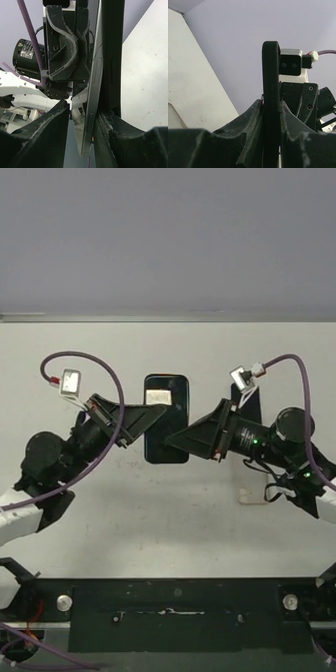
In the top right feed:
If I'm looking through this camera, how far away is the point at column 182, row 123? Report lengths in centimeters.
44.7 cm
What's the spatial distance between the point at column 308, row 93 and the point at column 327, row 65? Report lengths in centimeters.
59.9 cm
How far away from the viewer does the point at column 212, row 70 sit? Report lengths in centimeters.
77.1 cm
